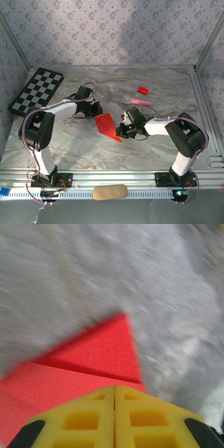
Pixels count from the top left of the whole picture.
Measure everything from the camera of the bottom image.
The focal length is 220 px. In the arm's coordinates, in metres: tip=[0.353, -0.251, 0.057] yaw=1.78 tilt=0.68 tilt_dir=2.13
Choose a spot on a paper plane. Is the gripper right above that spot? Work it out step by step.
Paper plane: at (91, 360)
Where the gripper would land: (69, 363)
Error right in the image ~ 0.014 m
Error up in the image ~ -0.002 m
Image right, in the arm's axes = (cos(yaw), sin(yaw)) = (cos(1.78), sin(1.78)) = (-0.208, 0.978)
Image up, in the arm's axes = (-sin(yaw), cos(yaw)) = (-0.978, -0.208)
Move = error right * image right + error up * image up = 0.014 * (-0.208, 0.978) + (-0.002) * (-0.978, -0.208) = (-0.001, 0.014) m
New position = tip + move = (0.353, -0.251) + (-0.001, 0.014) = (0.352, -0.237) m
Distance to move = sqrt((-0.001)**2 + 0.014**2) = 0.014 m
Lined up (within 0.02 m)? 0.014 < 0.02, so yes
